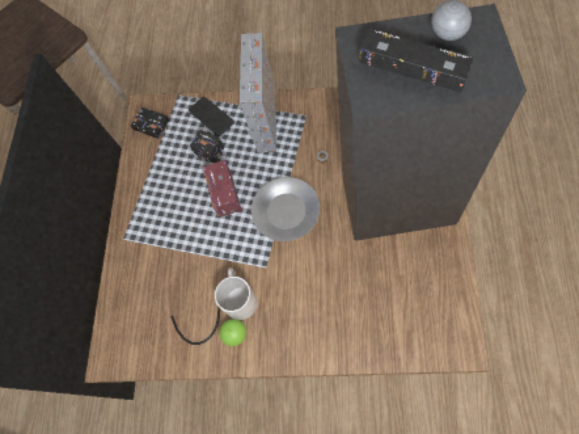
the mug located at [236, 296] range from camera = 1.4 m
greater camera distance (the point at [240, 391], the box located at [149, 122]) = the point at [240, 391]
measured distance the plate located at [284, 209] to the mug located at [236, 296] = 0.3 m
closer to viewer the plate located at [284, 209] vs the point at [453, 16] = the point at [453, 16]
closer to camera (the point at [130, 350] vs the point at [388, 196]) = the point at [388, 196]
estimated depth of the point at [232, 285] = 1.4 m
